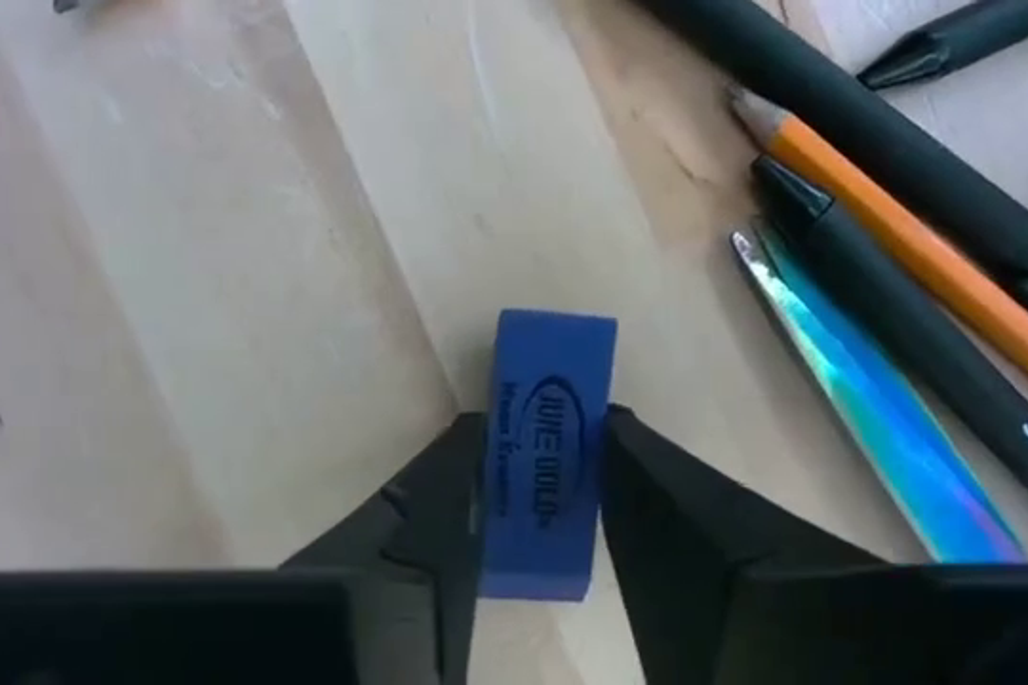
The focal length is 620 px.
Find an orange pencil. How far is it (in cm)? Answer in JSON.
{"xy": [954, 257], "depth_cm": 10.9}
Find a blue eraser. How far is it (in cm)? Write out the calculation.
Pixel: (551, 453)
Edges: (530, 600), (558, 312)
Apparent size = √((558 − 530)² + (600 − 312)²) = 289 px
True size ≈ 4.4 cm
Depth = focal length × true size / apparent size = 620 × 4.4 / 289 = 9.4 cm
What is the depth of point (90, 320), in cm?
10.4
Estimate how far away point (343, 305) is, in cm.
10.6
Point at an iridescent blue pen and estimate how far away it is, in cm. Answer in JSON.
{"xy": [878, 429], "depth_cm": 11.0}
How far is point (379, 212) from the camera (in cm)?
10.6
